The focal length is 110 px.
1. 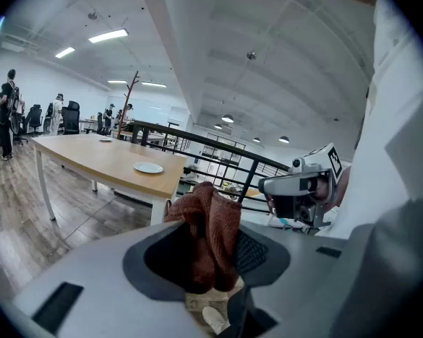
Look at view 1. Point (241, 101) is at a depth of 4.12 metres.
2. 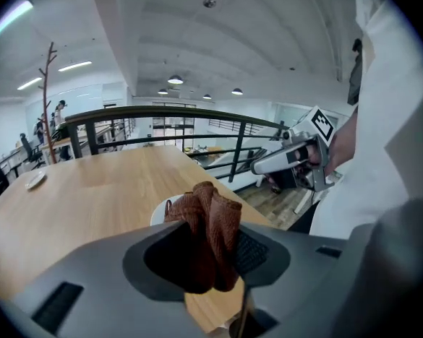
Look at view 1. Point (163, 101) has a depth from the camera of 4.42 metres.
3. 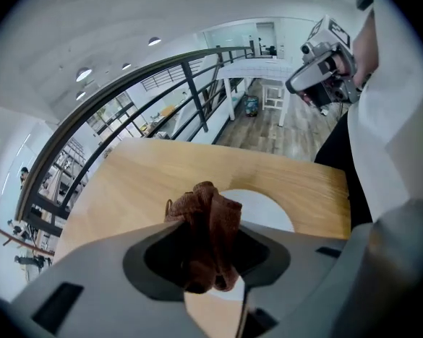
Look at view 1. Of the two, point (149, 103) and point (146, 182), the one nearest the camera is point (146, 182).
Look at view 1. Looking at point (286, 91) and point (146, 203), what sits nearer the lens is point (146, 203).
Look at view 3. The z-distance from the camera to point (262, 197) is 0.23 metres.
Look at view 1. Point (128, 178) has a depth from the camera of 0.37 metres.
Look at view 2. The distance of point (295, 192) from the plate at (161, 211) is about 2.15 metres.
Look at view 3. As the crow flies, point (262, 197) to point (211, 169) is 0.15 metres.
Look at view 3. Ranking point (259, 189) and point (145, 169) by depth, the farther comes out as point (145, 169).
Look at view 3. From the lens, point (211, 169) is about 0.30 metres away.
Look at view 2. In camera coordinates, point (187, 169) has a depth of 0.44 metres.
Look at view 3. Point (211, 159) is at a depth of 0.32 metres.
